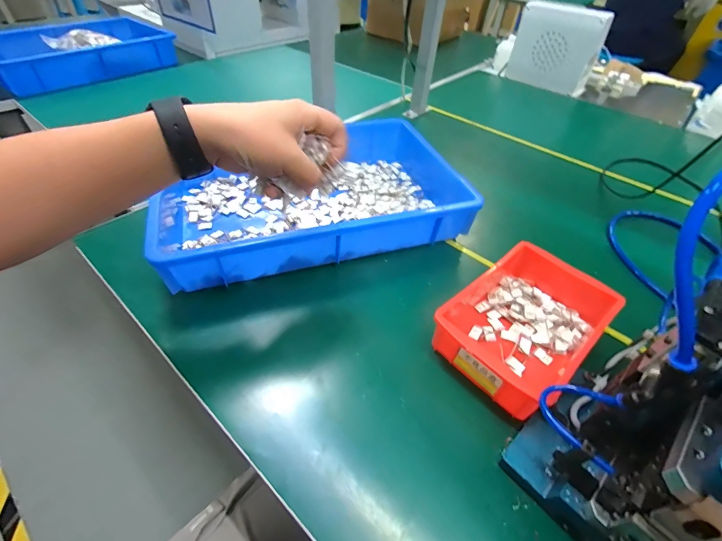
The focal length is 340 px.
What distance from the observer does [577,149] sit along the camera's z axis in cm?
107.3

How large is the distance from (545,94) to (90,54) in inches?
48.85

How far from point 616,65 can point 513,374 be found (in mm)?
1258

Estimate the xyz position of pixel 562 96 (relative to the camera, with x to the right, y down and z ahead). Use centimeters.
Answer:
(60.6, -52.4, 103.5)

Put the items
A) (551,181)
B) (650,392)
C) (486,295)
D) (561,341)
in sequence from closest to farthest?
(650,392), (561,341), (486,295), (551,181)

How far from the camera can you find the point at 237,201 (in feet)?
1.845

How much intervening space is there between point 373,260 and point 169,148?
288mm

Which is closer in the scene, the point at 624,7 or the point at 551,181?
the point at 551,181

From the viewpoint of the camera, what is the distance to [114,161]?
27.1 cm

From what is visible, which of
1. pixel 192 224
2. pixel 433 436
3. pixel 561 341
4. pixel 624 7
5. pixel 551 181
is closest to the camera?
pixel 433 436

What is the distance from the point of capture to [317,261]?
0.475 m

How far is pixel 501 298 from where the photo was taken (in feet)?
1.464

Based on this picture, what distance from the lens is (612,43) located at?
73.17 inches

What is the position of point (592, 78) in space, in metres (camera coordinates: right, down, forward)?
(0.740, -0.613, 1.103)

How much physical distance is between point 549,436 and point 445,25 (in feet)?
5.002

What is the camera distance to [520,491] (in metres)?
0.308

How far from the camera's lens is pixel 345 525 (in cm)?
28.2

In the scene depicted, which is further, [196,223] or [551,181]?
[551,181]

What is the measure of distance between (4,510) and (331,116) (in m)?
1.208

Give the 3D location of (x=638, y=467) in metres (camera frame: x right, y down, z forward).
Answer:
(0.216, 0.153, 0.267)

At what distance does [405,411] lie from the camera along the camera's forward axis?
0.357m

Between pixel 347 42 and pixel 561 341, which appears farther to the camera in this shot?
pixel 347 42

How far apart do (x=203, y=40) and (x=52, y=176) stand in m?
1.039
